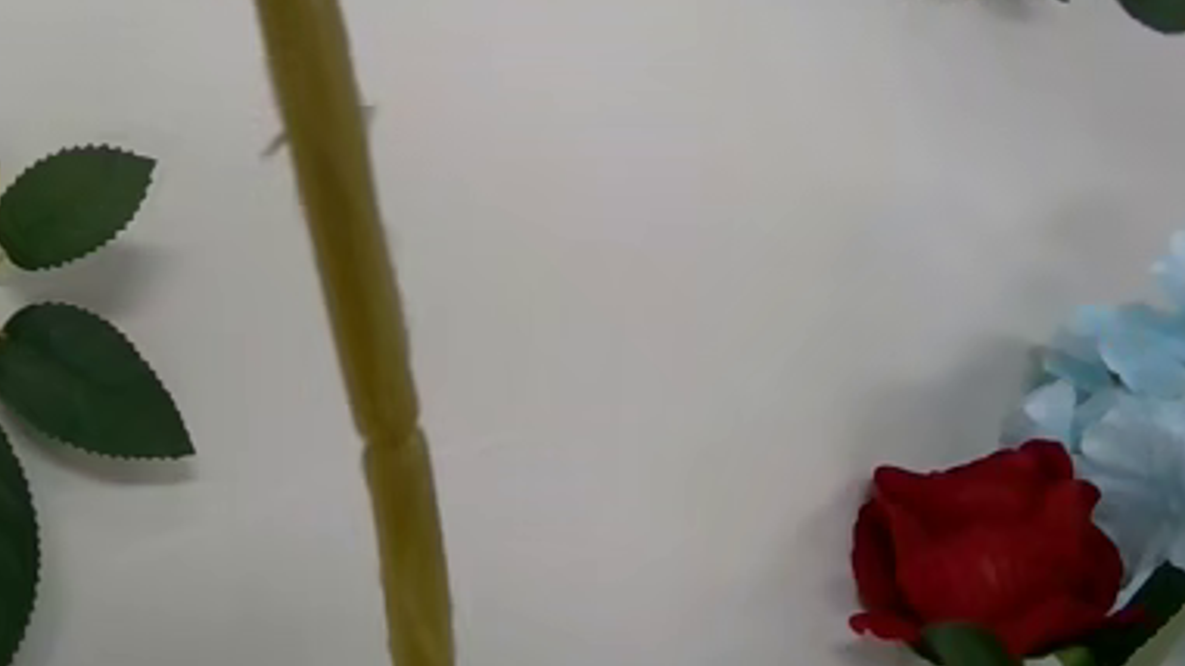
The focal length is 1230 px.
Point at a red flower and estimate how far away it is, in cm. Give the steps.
Position in the image: (1021, 549)
Opposite edges: (987, 459), (987, 627)
Span in the image = 627 − 459 = 168 px
Actual span ≈ 5.1 cm
Distance = focal length × actual span ÷ span in the image = 1230 × 5.1 ÷ 168 = 37.3 cm
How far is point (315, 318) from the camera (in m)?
0.37
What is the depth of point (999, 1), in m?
0.58
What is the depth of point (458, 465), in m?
0.37
